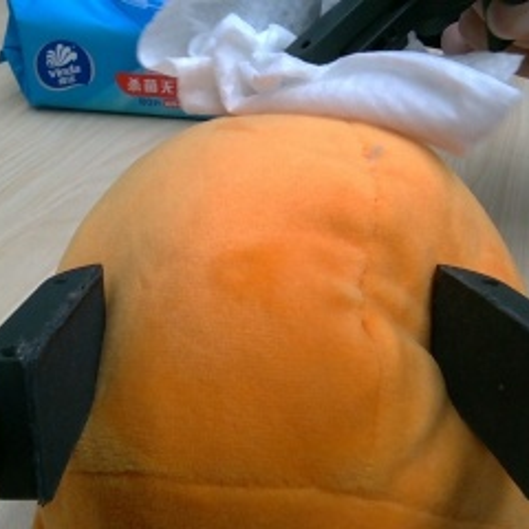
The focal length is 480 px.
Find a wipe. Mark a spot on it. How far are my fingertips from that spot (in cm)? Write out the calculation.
Where the fingertips would meet: pixel (265, 296), depth ≈ 11.4 cm
Wipe: pixel (424, 93), depth ≈ 11.1 cm
Ahead = object depth − fingertip depth = 11.1 − 11.4 = -0.3 cm
Right of the fingertips ≈ 3.7 cm
Down from the fingertips ≈ -4.7 cm
Straight-line distance = √(ahead² + right² + down²) = √((-0.3)² + 3.7² + (-4.7)²) = 6.0 cm
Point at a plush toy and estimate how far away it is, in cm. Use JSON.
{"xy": [272, 234], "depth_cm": 8.4}
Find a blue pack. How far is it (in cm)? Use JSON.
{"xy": [71, 38], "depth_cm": 27.0}
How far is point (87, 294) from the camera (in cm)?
7.9
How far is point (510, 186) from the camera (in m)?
0.264
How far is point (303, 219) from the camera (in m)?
0.087
